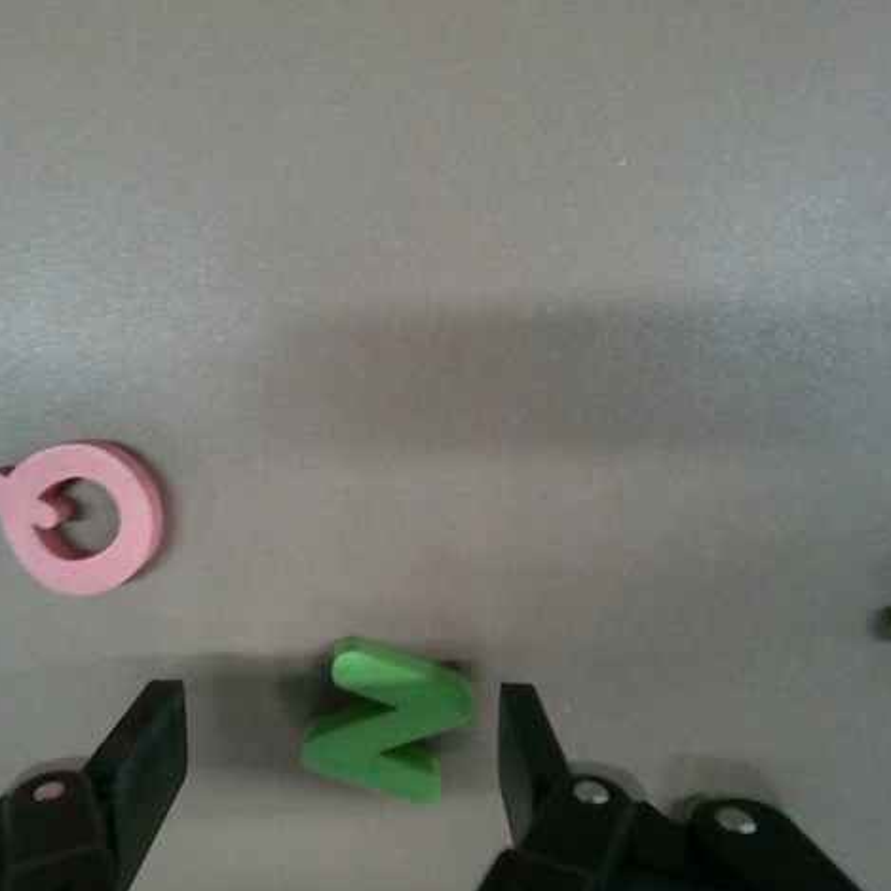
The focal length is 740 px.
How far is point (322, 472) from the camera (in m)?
0.16
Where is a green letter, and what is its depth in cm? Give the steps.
Location: (390, 720)
Edges: (368, 790), (411, 652)
Apparent size = √((411 − 368)² + (790 − 652)²) = 145 px
True size ≈ 3.2 cm
Depth = focal length × true size / apparent size = 740 × 3.2 / 145 = 16.3 cm
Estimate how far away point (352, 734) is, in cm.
16.0
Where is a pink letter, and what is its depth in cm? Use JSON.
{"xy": [75, 515], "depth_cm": 16.0}
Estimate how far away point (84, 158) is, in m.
0.15
